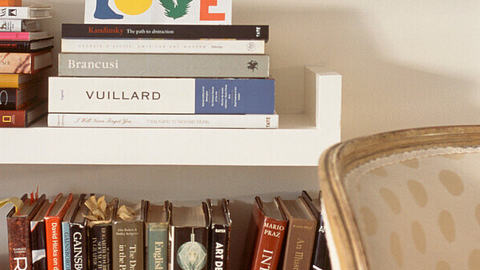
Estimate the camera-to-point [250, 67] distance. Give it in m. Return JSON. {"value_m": 1.51}
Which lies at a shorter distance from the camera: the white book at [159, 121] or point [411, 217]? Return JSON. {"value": "point [411, 217]"}
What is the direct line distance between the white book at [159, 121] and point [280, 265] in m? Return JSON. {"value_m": 0.24}
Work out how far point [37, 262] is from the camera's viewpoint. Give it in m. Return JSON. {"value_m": 1.52}
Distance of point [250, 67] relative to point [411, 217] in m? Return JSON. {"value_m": 0.35}
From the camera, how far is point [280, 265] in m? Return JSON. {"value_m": 1.52}
